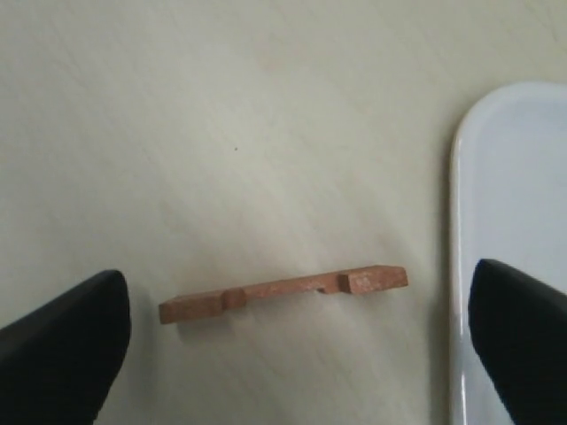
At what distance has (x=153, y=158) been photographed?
0.16 meters

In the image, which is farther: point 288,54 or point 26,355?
point 288,54

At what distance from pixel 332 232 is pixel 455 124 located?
65 mm

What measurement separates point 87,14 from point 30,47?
0.076 ft

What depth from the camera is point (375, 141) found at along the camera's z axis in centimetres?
16.7

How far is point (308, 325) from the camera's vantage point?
6.00 inches

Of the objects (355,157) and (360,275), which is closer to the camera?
(360,275)

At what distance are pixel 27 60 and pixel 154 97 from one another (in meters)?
0.05

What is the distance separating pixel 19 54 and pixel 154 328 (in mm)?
114

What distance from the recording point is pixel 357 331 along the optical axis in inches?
6.05

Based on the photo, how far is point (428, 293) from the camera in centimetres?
15.9

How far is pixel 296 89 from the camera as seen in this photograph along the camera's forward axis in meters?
0.17

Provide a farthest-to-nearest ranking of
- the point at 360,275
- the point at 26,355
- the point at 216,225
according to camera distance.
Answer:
the point at 216,225 → the point at 360,275 → the point at 26,355

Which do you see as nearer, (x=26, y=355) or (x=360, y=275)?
(x=26, y=355)

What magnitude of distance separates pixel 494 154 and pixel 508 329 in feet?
0.32

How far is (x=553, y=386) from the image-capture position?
0.241 feet

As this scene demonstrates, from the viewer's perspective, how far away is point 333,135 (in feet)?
0.54

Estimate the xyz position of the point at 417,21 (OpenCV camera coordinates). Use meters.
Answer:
(0.055, -0.070, 0.178)

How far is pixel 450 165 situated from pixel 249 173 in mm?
75

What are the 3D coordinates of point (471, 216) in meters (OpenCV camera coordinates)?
(0.069, 0.008, 0.161)

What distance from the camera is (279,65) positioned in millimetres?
167

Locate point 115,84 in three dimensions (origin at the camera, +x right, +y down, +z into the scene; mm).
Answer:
(-60, -40, 159)

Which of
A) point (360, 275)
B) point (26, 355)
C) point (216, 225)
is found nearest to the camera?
point (26, 355)
